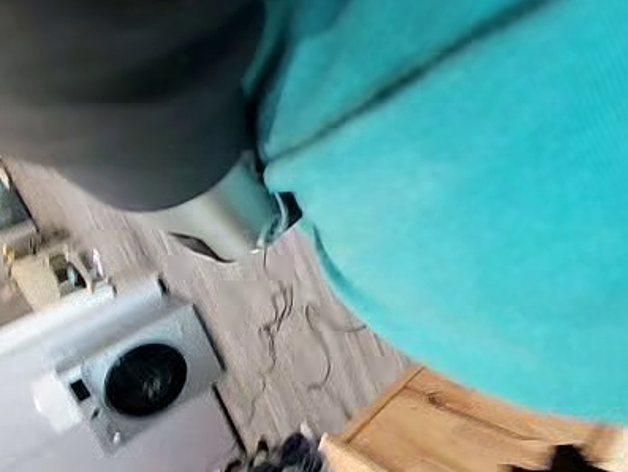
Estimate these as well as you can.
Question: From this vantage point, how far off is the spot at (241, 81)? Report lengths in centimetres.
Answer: 10.3 centimetres

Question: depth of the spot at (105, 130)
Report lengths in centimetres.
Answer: 8.0 centimetres

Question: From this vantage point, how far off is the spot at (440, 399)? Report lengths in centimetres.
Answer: 81.7 centimetres

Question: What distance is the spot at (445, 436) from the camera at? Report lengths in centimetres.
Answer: 75.2 centimetres

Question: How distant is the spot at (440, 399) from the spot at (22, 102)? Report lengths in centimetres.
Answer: 84.1 centimetres

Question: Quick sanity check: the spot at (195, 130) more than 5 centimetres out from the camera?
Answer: yes

